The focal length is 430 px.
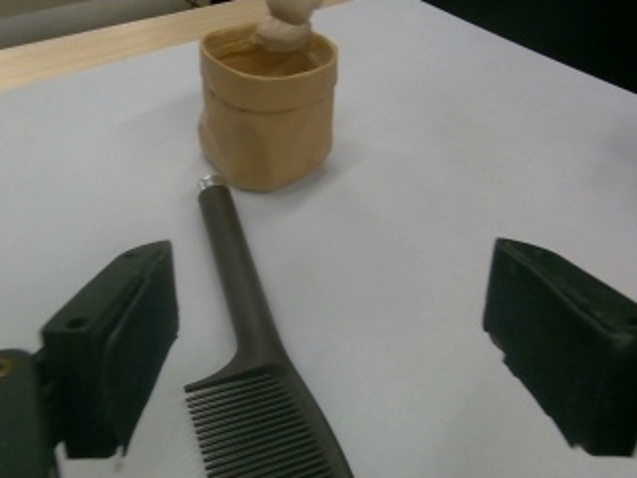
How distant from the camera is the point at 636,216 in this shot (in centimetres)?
32.8

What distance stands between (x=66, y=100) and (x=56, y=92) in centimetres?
1.2

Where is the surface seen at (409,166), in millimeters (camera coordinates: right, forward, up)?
(64, 316, 52)

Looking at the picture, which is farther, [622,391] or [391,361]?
[391,361]

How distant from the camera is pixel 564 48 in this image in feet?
2.637

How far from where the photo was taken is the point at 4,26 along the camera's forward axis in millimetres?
1191

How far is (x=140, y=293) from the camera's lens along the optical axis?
0.254 feet

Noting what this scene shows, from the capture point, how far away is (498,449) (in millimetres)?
190

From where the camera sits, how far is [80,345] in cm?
6.2

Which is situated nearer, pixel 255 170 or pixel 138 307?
pixel 138 307

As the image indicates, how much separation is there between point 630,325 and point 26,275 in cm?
22.7

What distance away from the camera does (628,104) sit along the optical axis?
0.457m

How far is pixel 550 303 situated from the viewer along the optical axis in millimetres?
79

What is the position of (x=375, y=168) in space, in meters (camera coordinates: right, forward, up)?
(0.039, 0.306, 0.049)

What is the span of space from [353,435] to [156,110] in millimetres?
250

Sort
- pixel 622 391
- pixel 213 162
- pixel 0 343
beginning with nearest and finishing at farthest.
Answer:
1. pixel 622 391
2. pixel 0 343
3. pixel 213 162

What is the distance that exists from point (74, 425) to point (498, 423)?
0.186 m

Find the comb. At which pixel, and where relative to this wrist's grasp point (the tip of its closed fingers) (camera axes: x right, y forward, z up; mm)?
(259, 383), offset (-26, 64, -52)
